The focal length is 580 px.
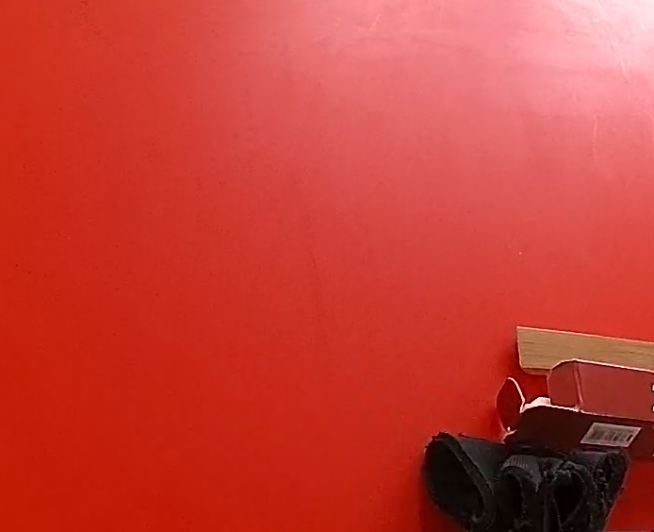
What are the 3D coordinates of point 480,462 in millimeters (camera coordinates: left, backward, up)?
(-32, -116, -42)

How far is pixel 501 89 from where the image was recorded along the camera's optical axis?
0.200m

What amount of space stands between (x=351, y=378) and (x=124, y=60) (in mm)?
130

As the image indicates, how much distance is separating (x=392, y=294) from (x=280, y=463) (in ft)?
0.174

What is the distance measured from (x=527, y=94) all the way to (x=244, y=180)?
0.109 meters

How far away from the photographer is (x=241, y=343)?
0.462 feet

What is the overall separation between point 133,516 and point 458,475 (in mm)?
76

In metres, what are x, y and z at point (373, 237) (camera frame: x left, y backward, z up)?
(-0.013, -0.161, 0.008)

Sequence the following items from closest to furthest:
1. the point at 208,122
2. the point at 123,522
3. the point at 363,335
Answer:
1. the point at 123,522
2. the point at 363,335
3. the point at 208,122

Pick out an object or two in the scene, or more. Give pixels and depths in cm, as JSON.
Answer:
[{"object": "red table", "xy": [199, 196], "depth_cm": 15.9}]

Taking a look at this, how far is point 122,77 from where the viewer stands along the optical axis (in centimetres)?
17.6

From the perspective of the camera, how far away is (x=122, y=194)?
156 millimetres

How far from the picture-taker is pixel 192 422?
5.12 inches

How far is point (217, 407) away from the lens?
13.3cm

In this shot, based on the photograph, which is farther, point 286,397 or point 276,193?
point 276,193

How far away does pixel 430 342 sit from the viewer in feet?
0.487

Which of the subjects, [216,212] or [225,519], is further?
[216,212]

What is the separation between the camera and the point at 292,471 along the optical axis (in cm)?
12.8
